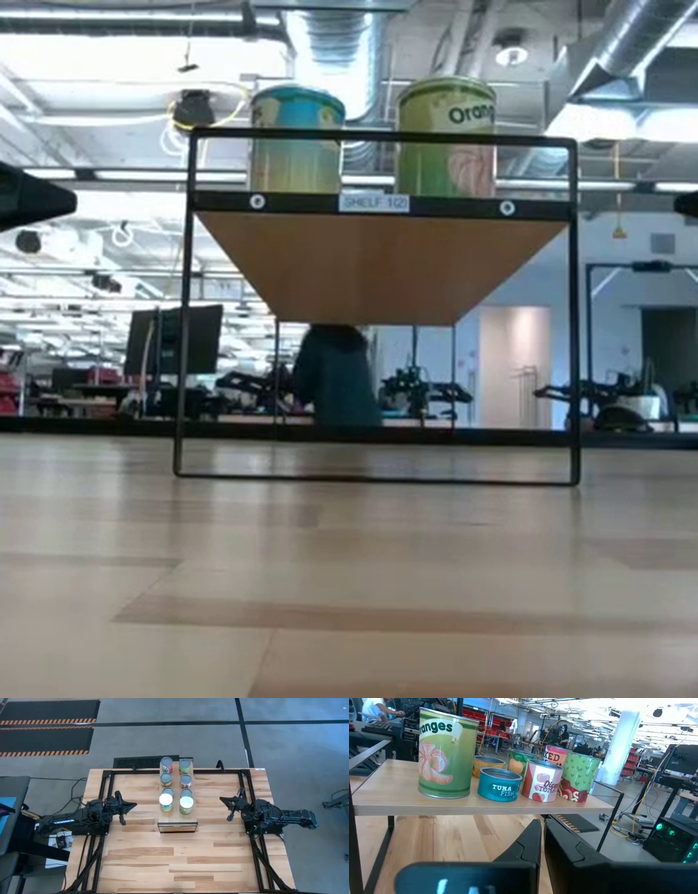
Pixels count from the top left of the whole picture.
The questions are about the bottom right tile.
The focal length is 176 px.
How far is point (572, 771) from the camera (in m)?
0.339
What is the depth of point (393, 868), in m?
0.296
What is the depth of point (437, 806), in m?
0.216
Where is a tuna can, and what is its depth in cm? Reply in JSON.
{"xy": [500, 784], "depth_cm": 26.3}
